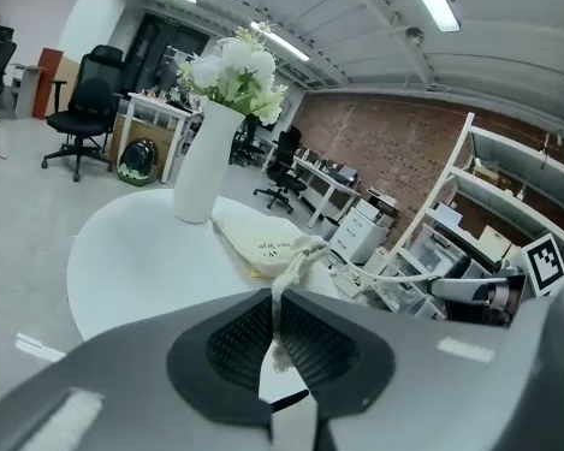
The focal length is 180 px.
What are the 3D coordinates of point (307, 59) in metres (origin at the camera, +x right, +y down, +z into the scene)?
(0.496, -2.981, 2.489)

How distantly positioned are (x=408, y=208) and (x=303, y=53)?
309.9cm

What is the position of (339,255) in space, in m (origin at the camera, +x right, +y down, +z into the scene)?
(0.724, 0.385, 2.246)

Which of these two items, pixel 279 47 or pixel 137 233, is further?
pixel 279 47

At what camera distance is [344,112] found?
321.0 centimetres

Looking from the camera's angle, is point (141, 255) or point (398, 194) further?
point (398, 194)

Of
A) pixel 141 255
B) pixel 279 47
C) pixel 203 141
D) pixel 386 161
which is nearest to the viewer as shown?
pixel 141 255

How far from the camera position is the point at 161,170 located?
158.4 cm

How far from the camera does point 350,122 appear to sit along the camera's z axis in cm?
305.0

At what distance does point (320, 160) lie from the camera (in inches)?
125.69

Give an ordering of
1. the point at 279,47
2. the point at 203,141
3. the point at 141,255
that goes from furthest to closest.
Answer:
the point at 279,47, the point at 203,141, the point at 141,255

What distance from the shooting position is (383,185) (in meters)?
2.385

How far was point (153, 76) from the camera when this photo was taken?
48.74 inches

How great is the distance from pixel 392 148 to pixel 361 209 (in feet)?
3.846

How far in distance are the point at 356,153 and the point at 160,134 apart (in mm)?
2887

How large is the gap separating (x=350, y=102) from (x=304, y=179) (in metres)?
1.900

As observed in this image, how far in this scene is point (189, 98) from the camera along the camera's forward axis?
208.9 cm

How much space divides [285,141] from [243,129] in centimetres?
282.2

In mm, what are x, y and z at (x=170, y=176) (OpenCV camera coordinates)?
(-1295, -548, 1835)

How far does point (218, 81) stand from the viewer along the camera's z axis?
208 mm

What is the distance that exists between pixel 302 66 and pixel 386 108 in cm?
236.6

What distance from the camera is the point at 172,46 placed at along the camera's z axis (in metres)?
2.717

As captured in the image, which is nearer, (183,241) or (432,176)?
(183,241)
